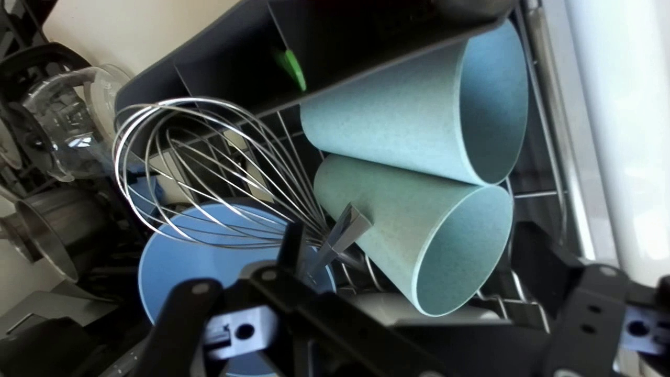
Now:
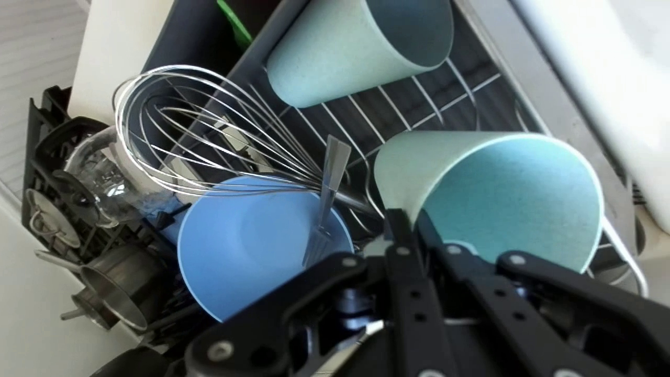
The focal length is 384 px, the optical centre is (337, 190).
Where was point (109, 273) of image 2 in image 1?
[46, 216]
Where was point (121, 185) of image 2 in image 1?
[88, 138]
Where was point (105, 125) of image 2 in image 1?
[86, 64]
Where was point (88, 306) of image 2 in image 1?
[14, 233]
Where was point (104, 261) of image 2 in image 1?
[44, 200]
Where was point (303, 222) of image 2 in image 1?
hidden
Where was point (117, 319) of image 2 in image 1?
[44, 257]
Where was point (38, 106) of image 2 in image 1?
[9, 9]
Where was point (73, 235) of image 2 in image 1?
[16, 156]
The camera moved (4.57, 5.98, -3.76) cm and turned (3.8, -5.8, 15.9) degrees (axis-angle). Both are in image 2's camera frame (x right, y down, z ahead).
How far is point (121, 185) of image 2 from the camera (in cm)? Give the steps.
Same point in image 1: (88, 138)
Lens distortion: small
Corrected for the turn = (88, 138) rotated by (-3.8, 5.8, -15.9) degrees = (139, 226)
Disparity in y = 226 − 185 = 41 px
Pixels from centre = 226 − 190 = 36 px
Depth = (focal length × move down − pixels from centre × move ahead) ÷ disparity = (384 × 5.98 − 36 × (-3.76)) ÷ 41 = (2296.32 − (-135.36)) ÷ 41 = 2431.68 ÷ 41 = 59.3 cm
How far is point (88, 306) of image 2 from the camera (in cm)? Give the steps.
Same point in image 1: (14, 233)
Lens distortion: small
Corrected for the turn = (14, 233) rotated by (-3.8, 5.8, -15.9) degrees = (96, 332)
Disparity in y = 332 − 306 = 26 px
Pixels from centre = 332 − 190 = 142 px
Depth = (focal length × move down − pixels from centre × move ahead) ÷ disparity = (384 × 5.98 − 142 × (-3.76)) ÷ 26 = (2296.32 − (-533.92)) ÷ 26 = 2830.24 ÷ 26 = 108.9 cm
